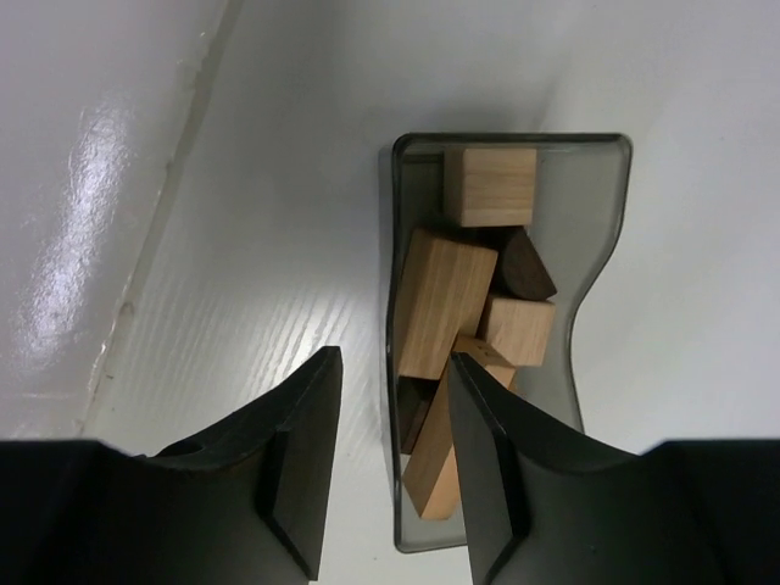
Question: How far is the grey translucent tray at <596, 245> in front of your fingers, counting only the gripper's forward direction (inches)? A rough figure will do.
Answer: 4 inches

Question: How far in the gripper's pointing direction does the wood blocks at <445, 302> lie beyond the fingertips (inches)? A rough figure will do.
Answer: 2 inches

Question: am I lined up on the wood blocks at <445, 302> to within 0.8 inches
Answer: No

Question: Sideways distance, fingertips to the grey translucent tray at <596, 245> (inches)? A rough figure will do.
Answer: Right by 4 inches

